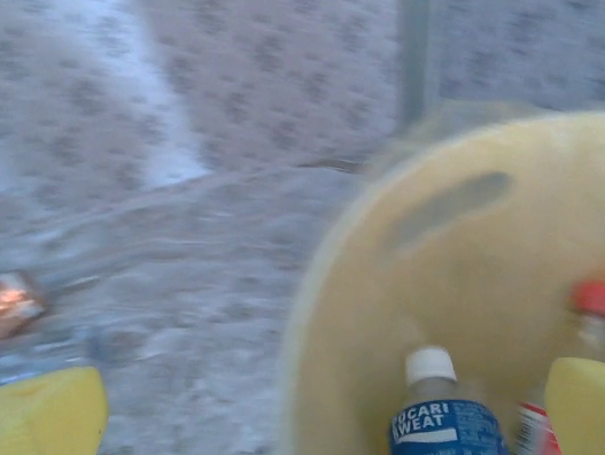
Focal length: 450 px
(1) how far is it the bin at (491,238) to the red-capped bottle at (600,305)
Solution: They're about 8.0 cm apart.
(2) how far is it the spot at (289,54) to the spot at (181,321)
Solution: They're about 35.9 cm apart.
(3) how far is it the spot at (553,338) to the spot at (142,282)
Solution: They're about 45.3 cm apart.
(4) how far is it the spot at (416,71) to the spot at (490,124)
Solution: They're about 44.9 cm apart.
